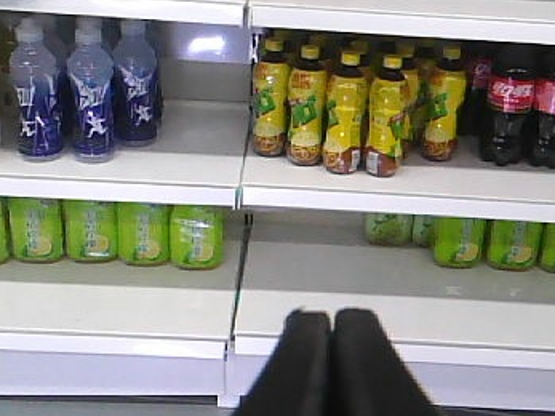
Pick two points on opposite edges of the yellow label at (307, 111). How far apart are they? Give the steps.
Physical span ≈ 11.7 cm
Opposite edges: (307, 71), (307, 146)
Span in the image = 146 - 71 = 75 px
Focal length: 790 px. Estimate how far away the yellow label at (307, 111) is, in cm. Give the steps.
Depth = focal length * physical span / span in the image = 790 * 11.7 / 75 = 123.2 cm
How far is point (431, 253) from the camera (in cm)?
147.8
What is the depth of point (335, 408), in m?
0.100
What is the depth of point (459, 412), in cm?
133.9
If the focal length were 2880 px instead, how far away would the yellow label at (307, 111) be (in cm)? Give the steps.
Depth = focal length * physical span / span in the image = 2880 * 11.7 / 75 = 449.3 cm
